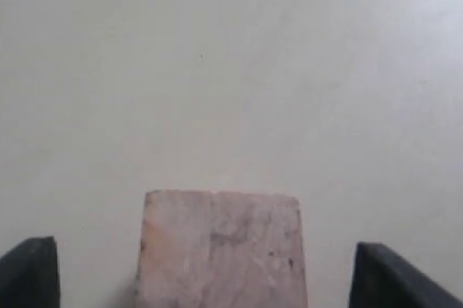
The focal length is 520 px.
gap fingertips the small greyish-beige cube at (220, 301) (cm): 0.5
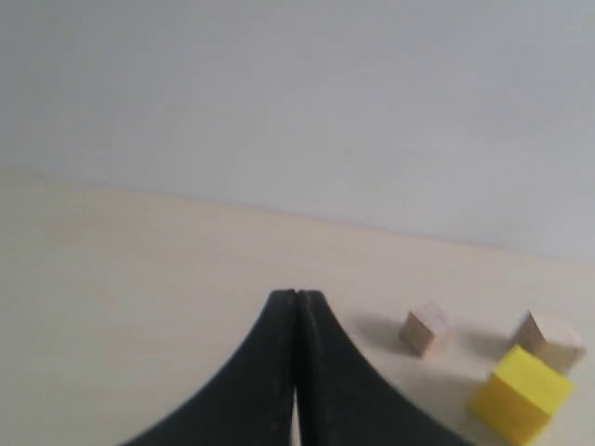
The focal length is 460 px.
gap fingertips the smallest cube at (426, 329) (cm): 41.4
